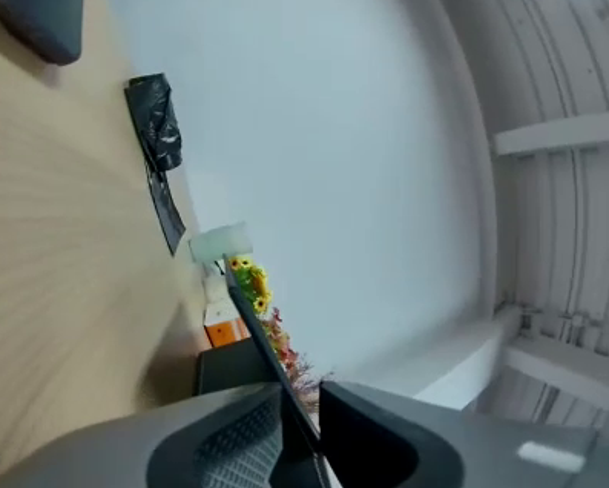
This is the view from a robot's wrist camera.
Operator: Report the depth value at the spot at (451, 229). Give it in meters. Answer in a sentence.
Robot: Its depth is about 1.51m.
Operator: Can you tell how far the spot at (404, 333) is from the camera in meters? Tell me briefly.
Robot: About 1.42m.
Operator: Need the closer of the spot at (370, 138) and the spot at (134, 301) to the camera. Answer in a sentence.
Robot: It's the spot at (134, 301).
